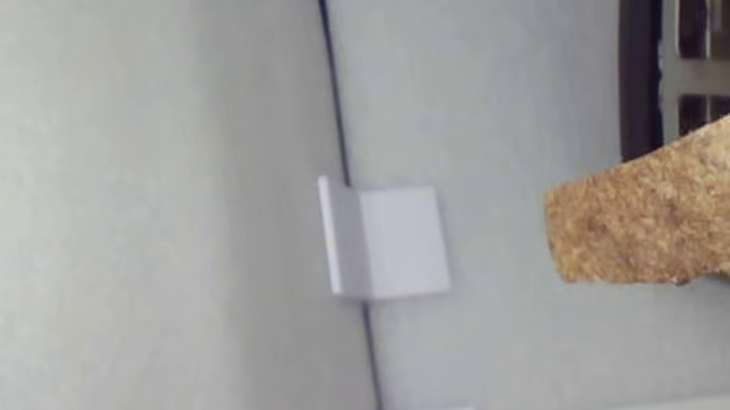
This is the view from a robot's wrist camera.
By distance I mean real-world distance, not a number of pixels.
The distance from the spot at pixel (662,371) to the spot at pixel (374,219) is 0.217 m.
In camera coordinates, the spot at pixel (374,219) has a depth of 0.644 m.
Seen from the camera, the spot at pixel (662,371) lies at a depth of 0.673 m.
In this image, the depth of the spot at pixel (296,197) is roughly 0.570 m.
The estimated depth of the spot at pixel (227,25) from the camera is 0.560 m.
